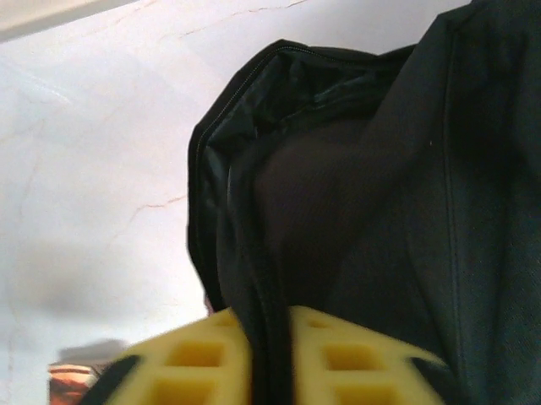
In this image, the depth of the point at column 322, row 327 is roughly 7.7 cm.
The point at column 185, row 257 has a depth from the camera of 37.2 cm.
The vector from the point at column 34, row 222 to the point at column 156, row 64 has a length of 28.4 cm.
In camera coordinates, the point at column 306, row 341 has a depth of 7.0 cm.
